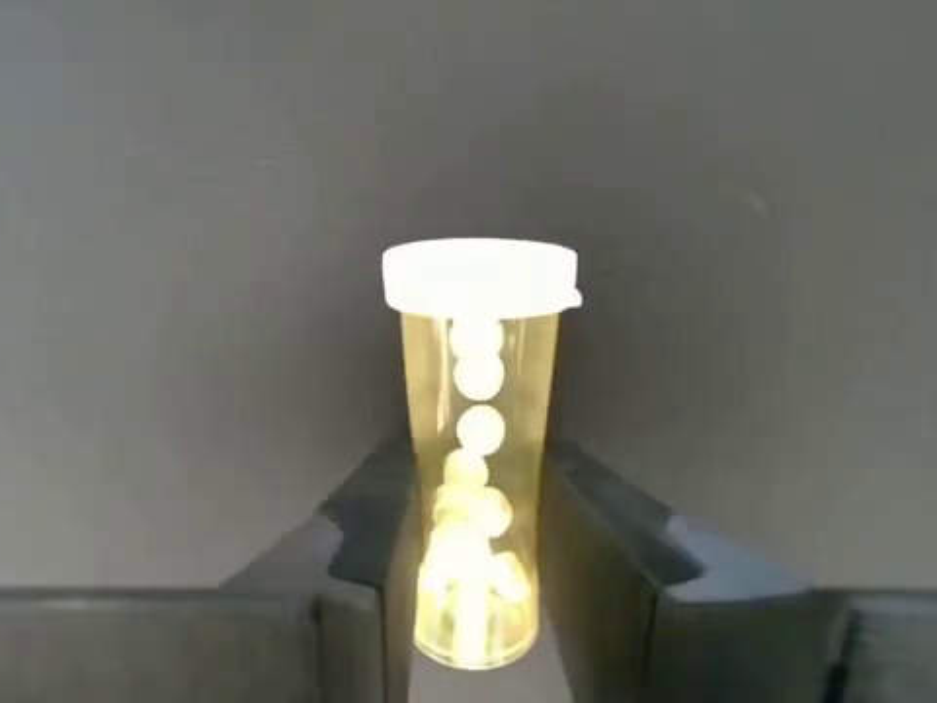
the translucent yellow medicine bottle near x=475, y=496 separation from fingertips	0.8 in
